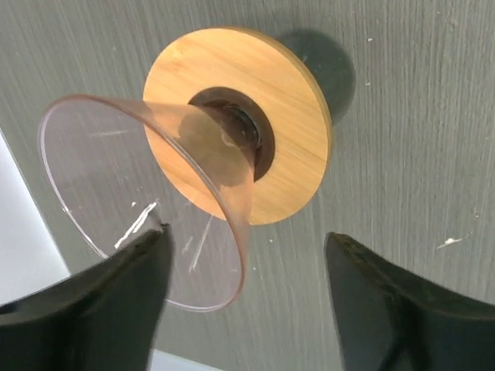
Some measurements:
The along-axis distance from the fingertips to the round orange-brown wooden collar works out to 3.5 inches.
